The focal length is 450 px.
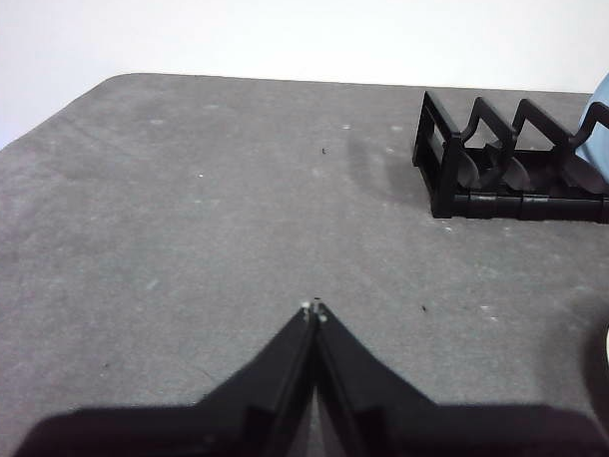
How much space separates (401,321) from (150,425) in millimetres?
256

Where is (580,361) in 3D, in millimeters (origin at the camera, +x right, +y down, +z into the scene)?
(166, 80, 270)

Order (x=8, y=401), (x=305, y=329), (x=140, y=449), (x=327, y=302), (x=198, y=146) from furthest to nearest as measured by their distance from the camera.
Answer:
(x=198, y=146) → (x=327, y=302) → (x=8, y=401) → (x=305, y=329) → (x=140, y=449)

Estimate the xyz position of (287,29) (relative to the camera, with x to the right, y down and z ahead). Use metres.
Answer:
(-0.027, -0.309, 0.706)

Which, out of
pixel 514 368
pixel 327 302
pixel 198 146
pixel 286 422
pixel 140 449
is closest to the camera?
pixel 140 449

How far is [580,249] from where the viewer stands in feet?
1.20

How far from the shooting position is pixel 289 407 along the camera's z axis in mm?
85

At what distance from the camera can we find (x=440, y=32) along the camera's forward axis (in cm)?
69.9

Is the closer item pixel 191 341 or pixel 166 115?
pixel 191 341

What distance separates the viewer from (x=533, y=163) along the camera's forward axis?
1.520ft

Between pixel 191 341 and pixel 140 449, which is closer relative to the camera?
pixel 140 449

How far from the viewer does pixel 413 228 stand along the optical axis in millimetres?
387

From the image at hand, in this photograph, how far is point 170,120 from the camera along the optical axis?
22.56 inches

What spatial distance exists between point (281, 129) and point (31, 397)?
1.317 ft

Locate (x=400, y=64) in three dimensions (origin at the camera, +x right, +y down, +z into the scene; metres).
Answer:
(0.155, -0.265, 0.728)

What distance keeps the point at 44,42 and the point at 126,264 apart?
22.52 inches

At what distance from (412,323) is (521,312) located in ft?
0.25

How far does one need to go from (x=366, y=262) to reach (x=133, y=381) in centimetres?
17.9

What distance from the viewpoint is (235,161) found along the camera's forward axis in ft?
1.58

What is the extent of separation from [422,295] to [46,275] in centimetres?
26.3

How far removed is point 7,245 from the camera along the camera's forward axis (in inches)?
13.73

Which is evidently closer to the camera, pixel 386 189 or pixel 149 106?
pixel 386 189

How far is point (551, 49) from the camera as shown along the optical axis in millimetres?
707
